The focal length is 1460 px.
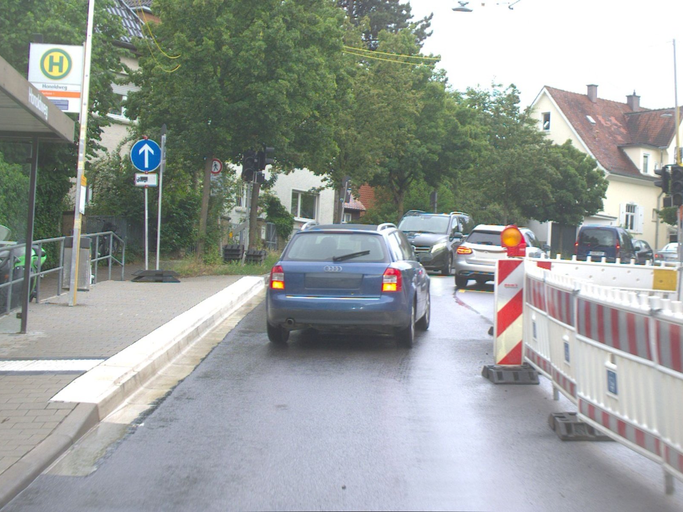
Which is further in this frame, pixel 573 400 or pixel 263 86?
pixel 263 86

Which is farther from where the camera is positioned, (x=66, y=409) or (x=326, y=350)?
(x=326, y=350)

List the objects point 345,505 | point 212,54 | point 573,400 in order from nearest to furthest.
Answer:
point 345,505 → point 573,400 → point 212,54

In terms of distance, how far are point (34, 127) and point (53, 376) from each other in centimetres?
420

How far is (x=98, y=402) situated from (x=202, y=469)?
177 centimetres

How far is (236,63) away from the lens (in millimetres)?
32994

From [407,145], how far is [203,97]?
18990 mm

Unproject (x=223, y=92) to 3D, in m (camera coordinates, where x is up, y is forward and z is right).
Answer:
(3.46, 31.18, -2.53)

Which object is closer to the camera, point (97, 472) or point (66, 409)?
point (97, 472)

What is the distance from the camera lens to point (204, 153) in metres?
38.5

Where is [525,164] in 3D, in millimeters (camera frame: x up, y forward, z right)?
(4042, 64998, 8199)

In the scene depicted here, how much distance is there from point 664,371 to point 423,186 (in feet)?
168

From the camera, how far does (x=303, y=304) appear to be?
1621 cm

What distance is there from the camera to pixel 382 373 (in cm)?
1612

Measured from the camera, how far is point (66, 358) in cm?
1346

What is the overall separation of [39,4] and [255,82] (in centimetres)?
512

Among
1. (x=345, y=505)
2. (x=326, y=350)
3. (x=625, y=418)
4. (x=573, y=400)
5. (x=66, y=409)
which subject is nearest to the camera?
(x=345, y=505)

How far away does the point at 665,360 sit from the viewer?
822cm

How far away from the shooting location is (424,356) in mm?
16291

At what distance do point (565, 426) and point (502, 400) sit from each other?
1.97m

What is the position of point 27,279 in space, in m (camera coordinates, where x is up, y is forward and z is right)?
(-0.30, 18.48, -3.96)

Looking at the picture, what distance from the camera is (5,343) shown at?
14.9 meters

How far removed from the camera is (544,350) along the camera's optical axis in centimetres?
1377
